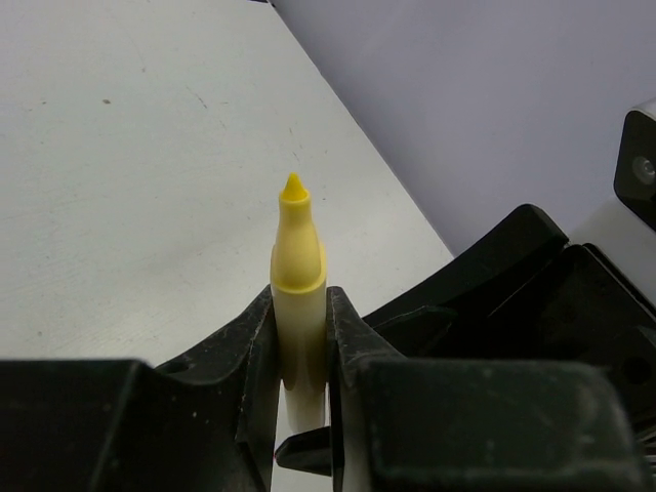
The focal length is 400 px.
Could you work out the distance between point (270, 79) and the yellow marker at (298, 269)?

54.9 centimeters

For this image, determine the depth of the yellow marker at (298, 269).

10.2 centimeters

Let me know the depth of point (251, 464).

7.1 centimeters

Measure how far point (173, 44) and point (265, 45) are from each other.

17.0 centimeters

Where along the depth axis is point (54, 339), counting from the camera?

28.0 centimeters

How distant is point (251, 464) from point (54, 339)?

27.4 centimeters

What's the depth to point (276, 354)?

8.4 centimeters

